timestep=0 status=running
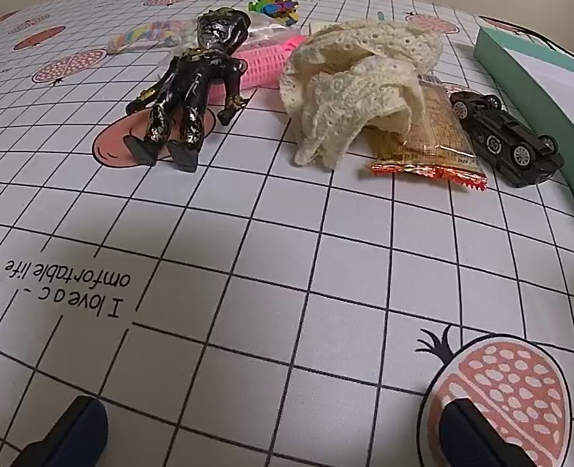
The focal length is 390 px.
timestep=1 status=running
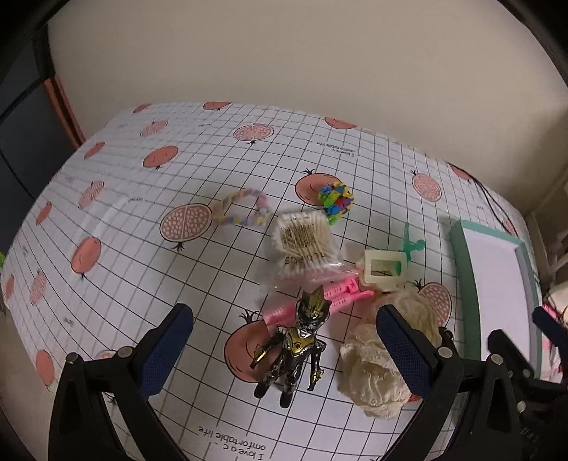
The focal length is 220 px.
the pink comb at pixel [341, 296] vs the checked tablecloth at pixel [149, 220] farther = checked tablecloth
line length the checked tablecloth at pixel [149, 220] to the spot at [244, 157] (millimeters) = 174
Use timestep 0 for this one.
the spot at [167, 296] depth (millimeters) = 136
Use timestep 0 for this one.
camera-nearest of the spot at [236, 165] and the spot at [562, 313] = spot at [562, 313]
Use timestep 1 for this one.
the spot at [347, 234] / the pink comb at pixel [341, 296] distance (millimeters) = 90
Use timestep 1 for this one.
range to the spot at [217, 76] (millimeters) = 417
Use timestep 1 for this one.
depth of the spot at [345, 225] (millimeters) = 263
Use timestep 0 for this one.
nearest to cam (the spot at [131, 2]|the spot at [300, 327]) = spot at [300, 327]
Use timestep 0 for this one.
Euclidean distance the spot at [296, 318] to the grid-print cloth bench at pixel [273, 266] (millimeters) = 24
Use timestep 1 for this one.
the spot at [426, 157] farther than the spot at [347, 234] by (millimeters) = 98
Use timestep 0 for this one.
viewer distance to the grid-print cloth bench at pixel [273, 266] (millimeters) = 147
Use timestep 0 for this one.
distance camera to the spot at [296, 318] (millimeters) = 132
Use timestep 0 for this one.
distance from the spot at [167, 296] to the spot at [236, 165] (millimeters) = 78
